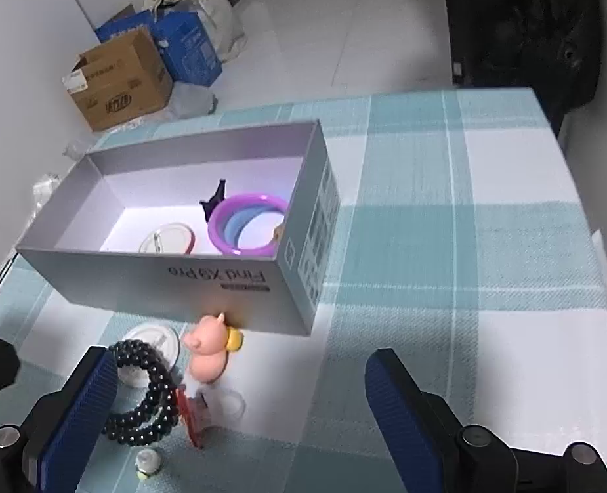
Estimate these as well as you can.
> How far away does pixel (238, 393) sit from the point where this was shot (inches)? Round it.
About 7in
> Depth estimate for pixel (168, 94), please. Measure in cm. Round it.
About 111cm
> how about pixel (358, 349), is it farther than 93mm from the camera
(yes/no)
Yes
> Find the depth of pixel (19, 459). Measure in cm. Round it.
About 6cm
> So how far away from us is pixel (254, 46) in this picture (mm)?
About 1555mm
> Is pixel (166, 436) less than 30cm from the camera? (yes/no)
Yes
